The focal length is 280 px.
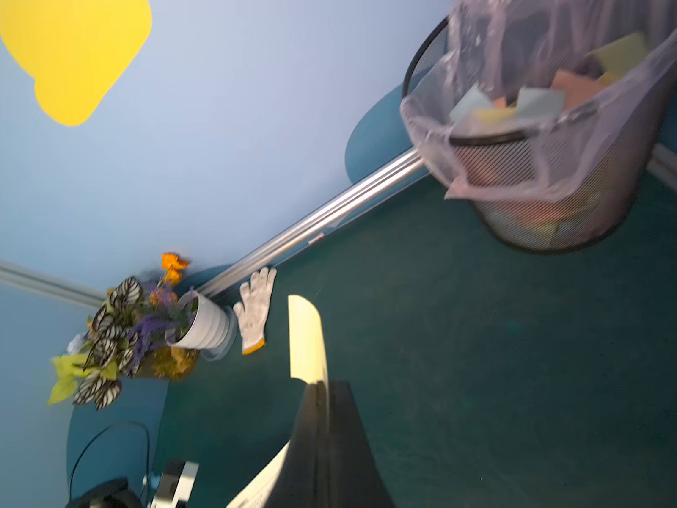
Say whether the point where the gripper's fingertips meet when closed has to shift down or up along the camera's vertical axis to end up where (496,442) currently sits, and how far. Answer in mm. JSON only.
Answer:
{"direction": "down", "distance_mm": 170}

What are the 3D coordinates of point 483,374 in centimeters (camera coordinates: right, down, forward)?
(19.8, 15.4, 41.5)

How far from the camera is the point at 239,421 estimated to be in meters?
0.62

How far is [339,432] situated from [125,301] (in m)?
0.71

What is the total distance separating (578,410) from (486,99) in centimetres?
36.8

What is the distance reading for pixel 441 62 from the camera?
362mm

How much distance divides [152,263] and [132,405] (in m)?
0.39

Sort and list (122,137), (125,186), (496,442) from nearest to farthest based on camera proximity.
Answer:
(496,442) < (122,137) < (125,186)

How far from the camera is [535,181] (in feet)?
0.86

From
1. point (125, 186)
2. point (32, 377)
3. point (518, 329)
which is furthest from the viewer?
point (32, 377)

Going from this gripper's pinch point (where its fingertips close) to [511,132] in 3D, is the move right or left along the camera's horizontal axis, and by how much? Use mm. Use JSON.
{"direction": "right", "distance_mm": 142}

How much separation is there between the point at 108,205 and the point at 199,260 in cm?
22.9

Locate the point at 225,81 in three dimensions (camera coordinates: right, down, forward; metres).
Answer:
(-0.179, -0.254, 0.428)

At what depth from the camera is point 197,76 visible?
41.3 cm

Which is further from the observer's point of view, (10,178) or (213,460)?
(213,460)

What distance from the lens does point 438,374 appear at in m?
0.45

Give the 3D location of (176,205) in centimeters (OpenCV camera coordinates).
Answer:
(-34.6, -9.6, 57.4)

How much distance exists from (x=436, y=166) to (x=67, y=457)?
95.3cm

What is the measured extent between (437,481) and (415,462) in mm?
32

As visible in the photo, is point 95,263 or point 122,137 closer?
point 122,137

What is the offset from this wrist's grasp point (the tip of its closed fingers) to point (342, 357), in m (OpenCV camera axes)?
(0.013, 0.134, 0.450)

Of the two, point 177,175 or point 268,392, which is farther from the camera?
point 268,392

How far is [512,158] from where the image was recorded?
0.815 ft

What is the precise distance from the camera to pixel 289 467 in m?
0.07

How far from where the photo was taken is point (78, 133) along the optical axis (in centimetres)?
43.0

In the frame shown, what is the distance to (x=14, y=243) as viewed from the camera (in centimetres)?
55.8

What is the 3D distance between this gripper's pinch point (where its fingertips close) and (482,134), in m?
0.24
